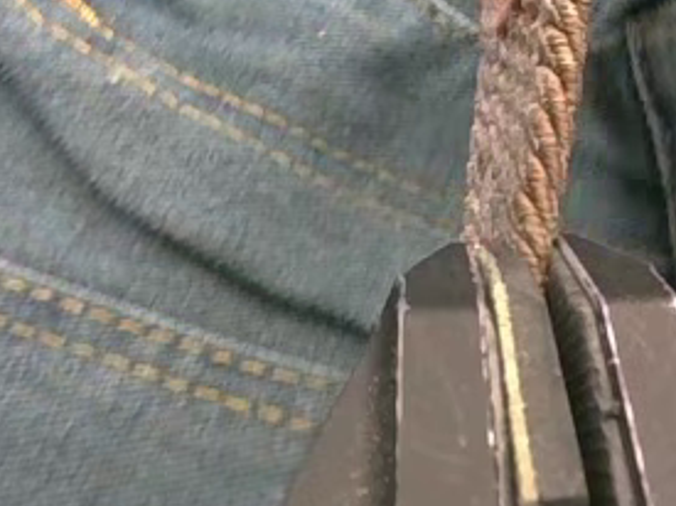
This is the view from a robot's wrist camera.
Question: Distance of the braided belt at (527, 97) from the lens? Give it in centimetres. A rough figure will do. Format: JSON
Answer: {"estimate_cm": 9}

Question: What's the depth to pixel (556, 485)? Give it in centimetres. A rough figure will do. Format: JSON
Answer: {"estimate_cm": 6}

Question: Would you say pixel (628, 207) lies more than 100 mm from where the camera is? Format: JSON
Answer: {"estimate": true}

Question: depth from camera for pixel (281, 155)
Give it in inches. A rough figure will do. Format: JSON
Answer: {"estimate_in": 7}

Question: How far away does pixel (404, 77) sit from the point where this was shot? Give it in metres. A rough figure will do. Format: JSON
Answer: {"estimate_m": 0.18}

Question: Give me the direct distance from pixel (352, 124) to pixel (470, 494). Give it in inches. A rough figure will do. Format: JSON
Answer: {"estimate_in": 5}

